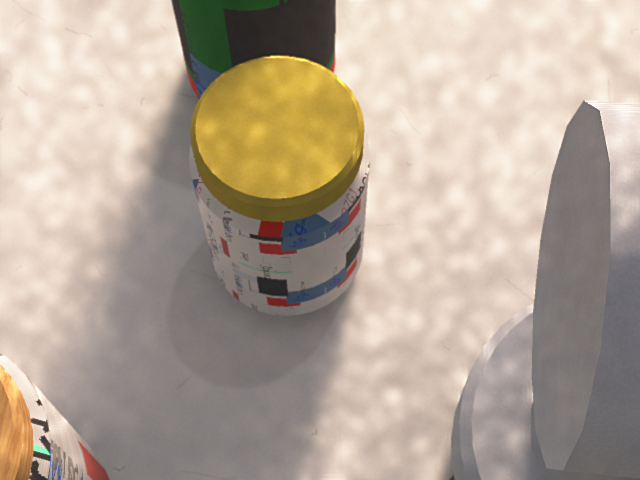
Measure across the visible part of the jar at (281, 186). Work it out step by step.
True size ≈ 6.0 cm
Edges: (194, 186), (367, 186)
Size in the image = 367 - 194 = 173 px
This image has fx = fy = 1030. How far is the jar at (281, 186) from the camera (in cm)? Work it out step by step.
Distance = focal length * true size / size in the image = 1030 * 6.0 / 173 = 35.7 cm
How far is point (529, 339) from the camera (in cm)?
38.0
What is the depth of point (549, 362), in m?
0.262
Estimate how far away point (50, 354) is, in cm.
41.6
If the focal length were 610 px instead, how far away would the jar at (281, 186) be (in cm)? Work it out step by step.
Distance = focal length * true size / size in the image = 610 * 6.0 / 173 = 21.2 cm
